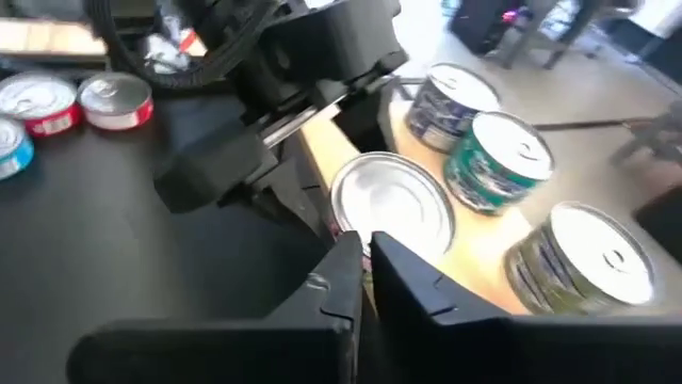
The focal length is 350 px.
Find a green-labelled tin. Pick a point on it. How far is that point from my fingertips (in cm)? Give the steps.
Where the fingertips would meet: at (373, 251), depth ≈ 10.9 cm
Green-labelled tin: at (503, 156), depth ≈ 31.1 cm
Ahead = object depth - fingertip depth = 31.1 - 10.9 = 20.2 cm
Right of the fingertips ≈ 13.7 cm
Down from the fingertips ≈ -5.1 cm
Straight-line distance = √(ahead² + right² + down²) = √(20.2² + 13.7² + (-5.1)²) = 24.9 cm
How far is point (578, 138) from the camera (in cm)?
257.9
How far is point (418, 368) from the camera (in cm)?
6.5
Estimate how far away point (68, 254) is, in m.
0.358
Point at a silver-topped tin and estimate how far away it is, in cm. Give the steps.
Position in the image: (389, 198)
Opposite edges: (331, 198), (452, 211)
Span in pixels = √((452 - 331)² + (211 - 198)²) = 122 px
Real span ≈ 8.0 cm
Depth = focal length · real span / span in pixels = 350 · 8.0 / 122 = 23.0 cm
